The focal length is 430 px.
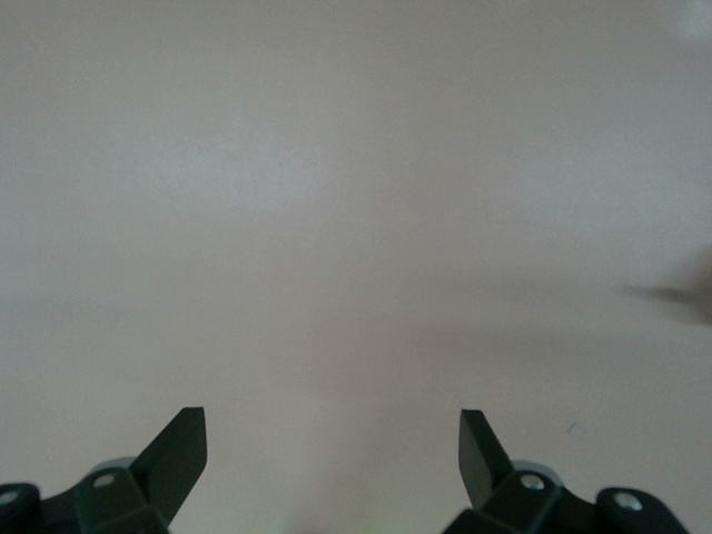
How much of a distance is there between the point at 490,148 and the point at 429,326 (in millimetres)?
274

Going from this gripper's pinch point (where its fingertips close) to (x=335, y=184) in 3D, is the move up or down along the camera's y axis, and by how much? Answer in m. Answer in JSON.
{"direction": "up", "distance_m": 0.191}

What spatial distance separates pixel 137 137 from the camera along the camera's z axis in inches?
25.02

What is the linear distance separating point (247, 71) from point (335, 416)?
21.05 inches

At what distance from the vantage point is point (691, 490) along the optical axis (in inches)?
26.22

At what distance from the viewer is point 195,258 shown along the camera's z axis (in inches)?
25.83

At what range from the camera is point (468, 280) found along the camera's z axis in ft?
2.106

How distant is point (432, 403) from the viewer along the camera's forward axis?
2.196 ft

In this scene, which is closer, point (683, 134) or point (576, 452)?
point (683, 134)

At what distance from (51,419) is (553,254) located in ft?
2.751

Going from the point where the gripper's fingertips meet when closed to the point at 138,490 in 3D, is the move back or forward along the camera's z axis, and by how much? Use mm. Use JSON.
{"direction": "back", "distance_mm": 59}

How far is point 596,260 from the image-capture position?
0.629 metres

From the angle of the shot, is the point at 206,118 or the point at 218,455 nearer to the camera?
the point at 206,118

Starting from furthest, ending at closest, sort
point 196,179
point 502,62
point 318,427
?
point 318,427, point 196,179, point 502,62

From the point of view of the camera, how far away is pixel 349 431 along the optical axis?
2.239ft

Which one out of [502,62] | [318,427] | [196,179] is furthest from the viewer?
[318,427]

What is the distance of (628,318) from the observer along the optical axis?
63.8cm

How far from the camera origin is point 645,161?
0.608 m

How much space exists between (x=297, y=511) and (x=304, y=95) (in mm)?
655

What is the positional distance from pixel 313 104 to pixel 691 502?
33.02 inches

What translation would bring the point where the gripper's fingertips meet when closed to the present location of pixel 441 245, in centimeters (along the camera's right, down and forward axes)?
(13.1, -10.1, 47.3)

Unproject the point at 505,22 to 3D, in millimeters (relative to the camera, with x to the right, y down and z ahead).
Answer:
(203, -345, 592)

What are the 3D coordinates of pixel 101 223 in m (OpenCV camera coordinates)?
(-0.394, -0.075, 0.655)

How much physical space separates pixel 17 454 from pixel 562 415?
34.96 inches

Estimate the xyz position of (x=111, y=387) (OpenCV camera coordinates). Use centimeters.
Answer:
(-40.0, 18.7, 69.0)

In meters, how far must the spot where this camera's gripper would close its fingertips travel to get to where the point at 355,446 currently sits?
0.564
